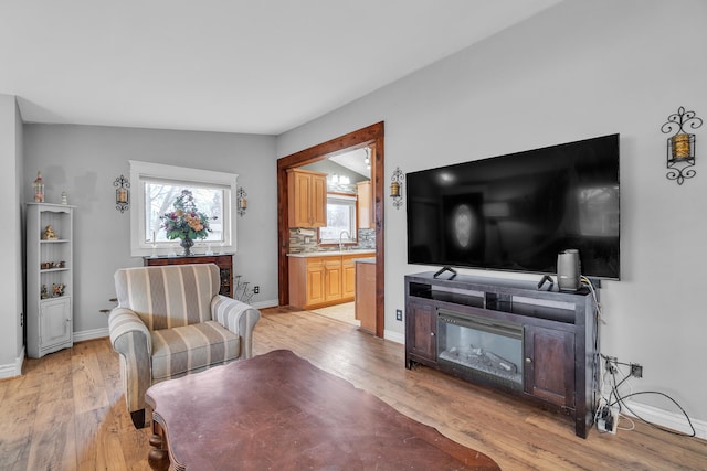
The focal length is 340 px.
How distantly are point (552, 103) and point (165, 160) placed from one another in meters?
4.43

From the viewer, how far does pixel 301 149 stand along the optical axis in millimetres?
4984

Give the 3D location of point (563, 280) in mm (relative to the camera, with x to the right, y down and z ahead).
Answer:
(1311, 282, 2104)

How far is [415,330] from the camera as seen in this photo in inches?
113

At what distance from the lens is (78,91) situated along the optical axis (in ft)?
10.0

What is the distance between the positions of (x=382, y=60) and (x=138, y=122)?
3024mm

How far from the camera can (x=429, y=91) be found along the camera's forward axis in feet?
10.8

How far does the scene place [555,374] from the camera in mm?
2088

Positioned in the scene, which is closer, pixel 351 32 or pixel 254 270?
pixel 351 32

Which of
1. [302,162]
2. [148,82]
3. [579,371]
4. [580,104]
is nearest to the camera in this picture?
[579,371]

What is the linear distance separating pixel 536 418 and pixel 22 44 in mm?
4248

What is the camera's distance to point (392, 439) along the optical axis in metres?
1.22

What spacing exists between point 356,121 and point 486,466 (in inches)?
145

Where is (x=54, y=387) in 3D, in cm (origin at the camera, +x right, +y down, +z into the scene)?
(-235, 120, 265)

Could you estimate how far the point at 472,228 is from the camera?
2.77 m

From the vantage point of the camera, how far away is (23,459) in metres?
1.80

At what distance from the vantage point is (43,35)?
2.26 meters

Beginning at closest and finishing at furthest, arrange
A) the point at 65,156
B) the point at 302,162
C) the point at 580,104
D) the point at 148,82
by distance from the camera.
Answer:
the point at 580,104 < the point at 148,82 < the point at 65,156 < the point at 302,162

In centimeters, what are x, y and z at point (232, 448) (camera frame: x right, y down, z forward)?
(-42, 74, 117)

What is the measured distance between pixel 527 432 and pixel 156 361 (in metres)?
2.30

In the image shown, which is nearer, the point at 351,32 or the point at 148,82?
the point at 351,32

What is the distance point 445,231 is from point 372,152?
5.63 ft
